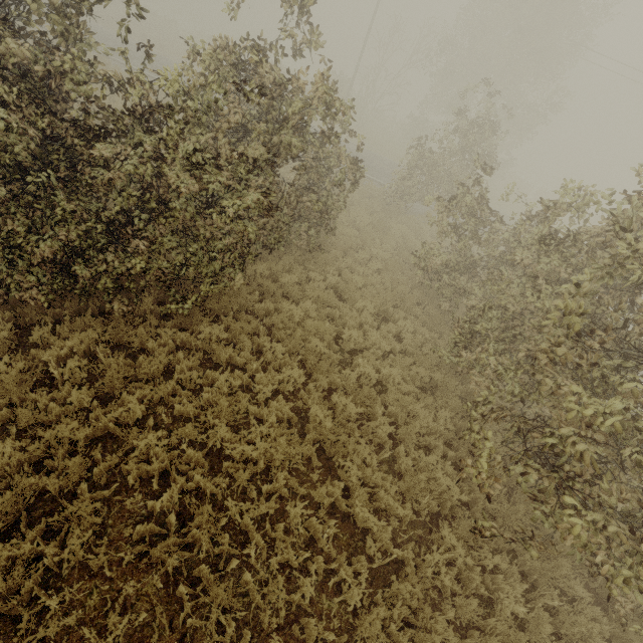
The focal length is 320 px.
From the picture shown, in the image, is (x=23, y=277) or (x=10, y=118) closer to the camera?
(x=10, y=118)

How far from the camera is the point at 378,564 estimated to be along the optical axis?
16.1 ft

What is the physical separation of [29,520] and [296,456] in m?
3.55

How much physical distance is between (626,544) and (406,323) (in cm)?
618

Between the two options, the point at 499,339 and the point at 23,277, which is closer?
the point at 23,277

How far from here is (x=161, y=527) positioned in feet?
14.7

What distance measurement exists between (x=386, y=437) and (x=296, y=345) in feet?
9.03

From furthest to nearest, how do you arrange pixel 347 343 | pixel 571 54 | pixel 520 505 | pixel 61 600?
pixel 571 54
pixel 347 343
pixel 520 505
pixel 61 600

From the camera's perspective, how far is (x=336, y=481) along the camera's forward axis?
5.50m

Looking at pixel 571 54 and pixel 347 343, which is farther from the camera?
pixel 571 54

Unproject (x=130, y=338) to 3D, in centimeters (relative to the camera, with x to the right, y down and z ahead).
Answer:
(-364, 32, 612)

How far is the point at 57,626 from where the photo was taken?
3.56m

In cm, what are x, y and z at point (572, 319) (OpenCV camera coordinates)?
(307, -2, 393)

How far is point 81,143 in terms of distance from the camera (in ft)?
16.3

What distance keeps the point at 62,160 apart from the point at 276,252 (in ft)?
19.0

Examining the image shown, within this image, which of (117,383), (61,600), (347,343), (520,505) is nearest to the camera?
(61,600)

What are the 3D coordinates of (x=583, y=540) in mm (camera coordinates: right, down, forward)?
(3301, 2756, 4055)

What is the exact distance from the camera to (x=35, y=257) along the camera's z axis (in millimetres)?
4883

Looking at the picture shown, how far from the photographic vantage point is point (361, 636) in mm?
4316

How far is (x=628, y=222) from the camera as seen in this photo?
157 inches

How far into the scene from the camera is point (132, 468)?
4711 mm

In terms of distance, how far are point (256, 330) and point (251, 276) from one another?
1.84 m
